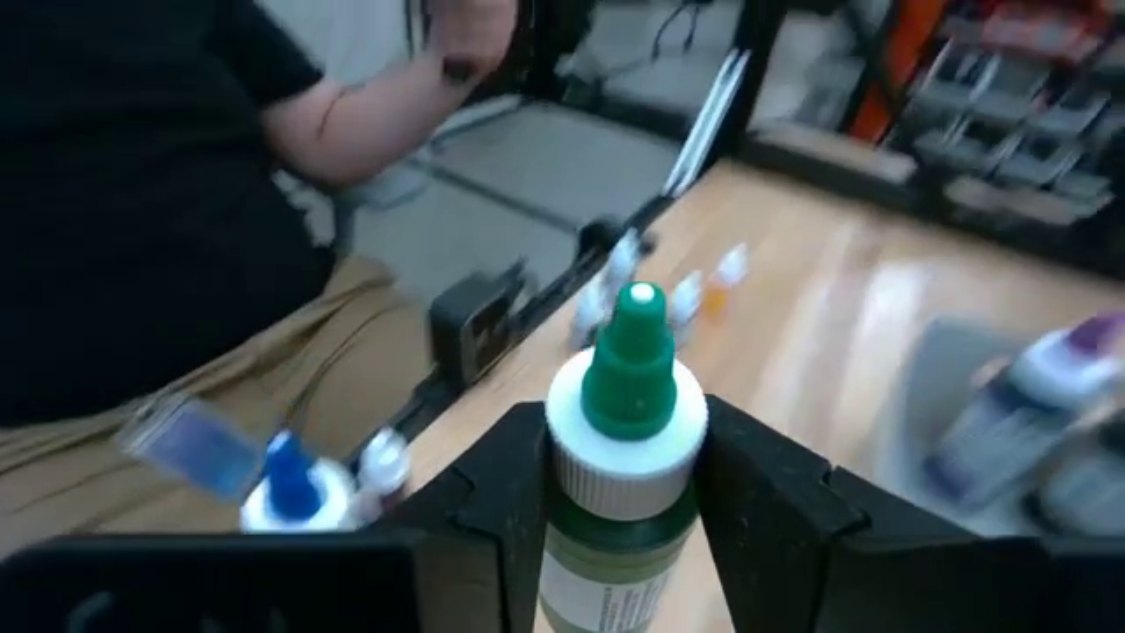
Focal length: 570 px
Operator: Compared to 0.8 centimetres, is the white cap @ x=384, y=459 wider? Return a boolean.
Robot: true
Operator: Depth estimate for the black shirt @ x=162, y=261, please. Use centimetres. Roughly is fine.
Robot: 50 centimetres
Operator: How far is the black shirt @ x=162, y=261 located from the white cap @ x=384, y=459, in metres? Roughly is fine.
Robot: 0.40 metres
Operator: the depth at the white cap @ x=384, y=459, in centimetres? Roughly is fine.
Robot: 23 centimetres
